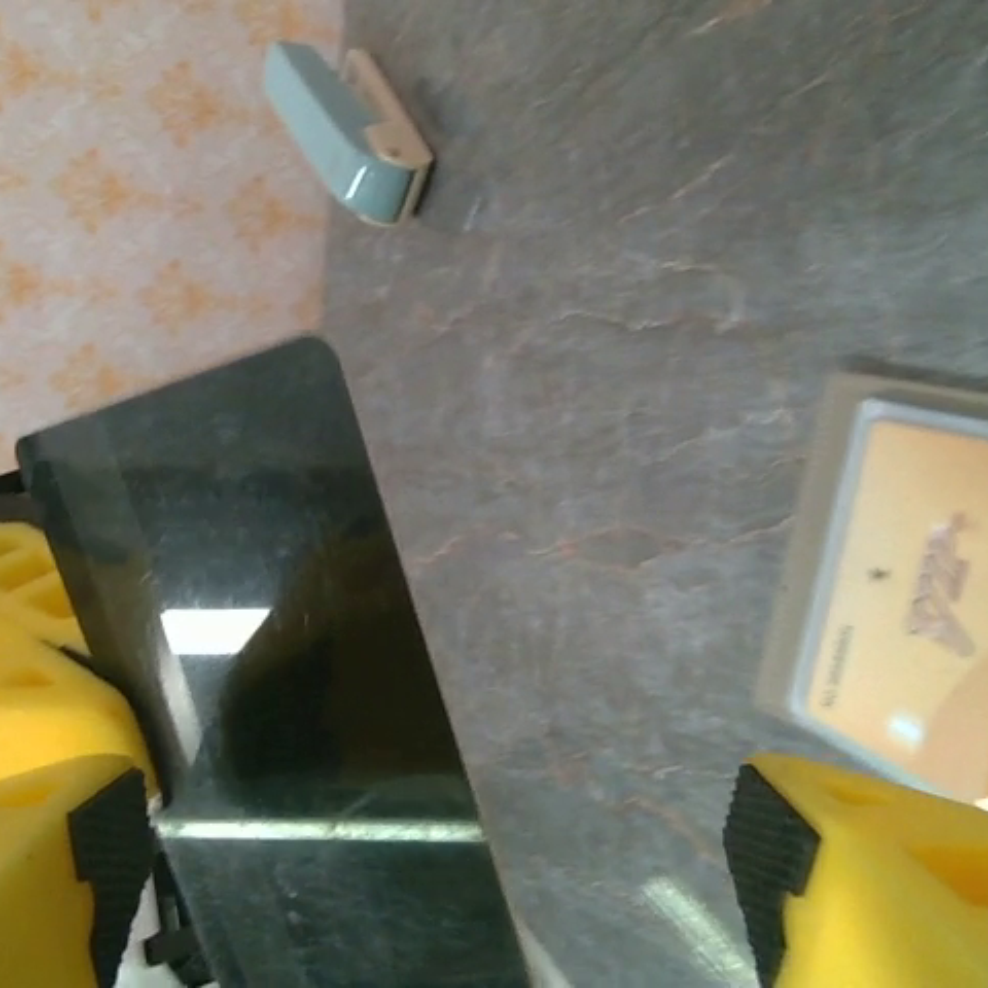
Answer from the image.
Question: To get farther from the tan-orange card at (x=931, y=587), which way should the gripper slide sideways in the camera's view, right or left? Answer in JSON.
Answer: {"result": "left"}

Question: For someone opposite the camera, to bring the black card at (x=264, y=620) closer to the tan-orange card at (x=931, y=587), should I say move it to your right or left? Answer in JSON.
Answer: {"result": "left"}

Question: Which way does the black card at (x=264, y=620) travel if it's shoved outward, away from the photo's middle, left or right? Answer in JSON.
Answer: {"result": "left"}

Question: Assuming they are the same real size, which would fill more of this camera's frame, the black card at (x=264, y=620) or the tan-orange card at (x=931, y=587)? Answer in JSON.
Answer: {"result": "the black card"}

